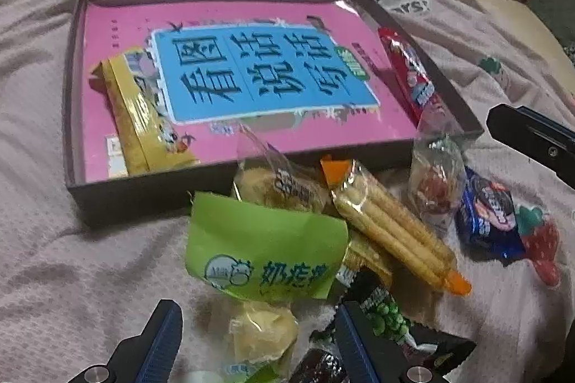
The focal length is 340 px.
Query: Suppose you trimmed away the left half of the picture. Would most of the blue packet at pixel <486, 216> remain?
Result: yes
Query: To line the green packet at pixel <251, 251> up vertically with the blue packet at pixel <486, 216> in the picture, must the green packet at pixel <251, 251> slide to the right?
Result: yes
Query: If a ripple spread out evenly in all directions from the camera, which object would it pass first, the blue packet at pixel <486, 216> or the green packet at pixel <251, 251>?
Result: the green packet
